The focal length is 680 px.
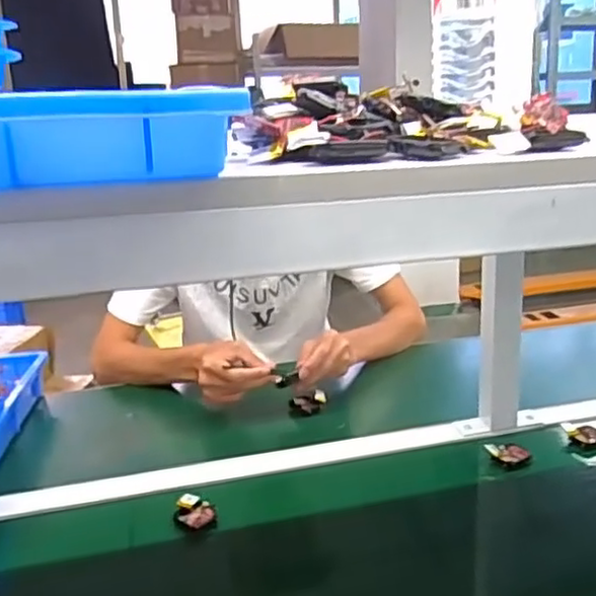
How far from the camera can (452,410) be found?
118.9 cm

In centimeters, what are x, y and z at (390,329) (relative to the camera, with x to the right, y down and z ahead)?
(15.7, 5.4, 115.2)

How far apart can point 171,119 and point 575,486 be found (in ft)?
2.70

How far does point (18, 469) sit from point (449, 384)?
683 mm

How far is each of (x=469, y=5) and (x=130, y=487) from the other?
27.04 inches

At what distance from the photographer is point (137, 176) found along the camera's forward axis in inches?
12.95

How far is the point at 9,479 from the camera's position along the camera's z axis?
92.2cm

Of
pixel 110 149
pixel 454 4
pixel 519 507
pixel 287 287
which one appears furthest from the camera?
pixel 287 287

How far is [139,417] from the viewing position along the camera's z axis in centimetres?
105.2

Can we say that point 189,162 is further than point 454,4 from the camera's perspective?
No

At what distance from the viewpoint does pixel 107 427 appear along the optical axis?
103.3 centimetres

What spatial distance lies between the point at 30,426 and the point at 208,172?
0.80 metres

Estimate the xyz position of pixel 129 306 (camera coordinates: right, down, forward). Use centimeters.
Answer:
(-27.8, 1.3, 114.6)

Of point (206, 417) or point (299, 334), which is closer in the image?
point (206, 417)

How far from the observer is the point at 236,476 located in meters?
0.91

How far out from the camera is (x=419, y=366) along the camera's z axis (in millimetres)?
1191

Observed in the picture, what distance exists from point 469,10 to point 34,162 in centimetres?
46.7

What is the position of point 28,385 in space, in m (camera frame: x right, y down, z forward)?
(-0.386, 0.125, 1.012)

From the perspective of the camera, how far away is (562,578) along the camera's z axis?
3.258 ft

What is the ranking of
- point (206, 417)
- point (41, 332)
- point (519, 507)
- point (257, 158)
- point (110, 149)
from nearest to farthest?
point (110, 149)
point (257, 158)
point (519, 507)
point (206, 417)
point (41, 332)

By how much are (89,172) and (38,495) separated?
632mm

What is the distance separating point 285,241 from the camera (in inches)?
15.29
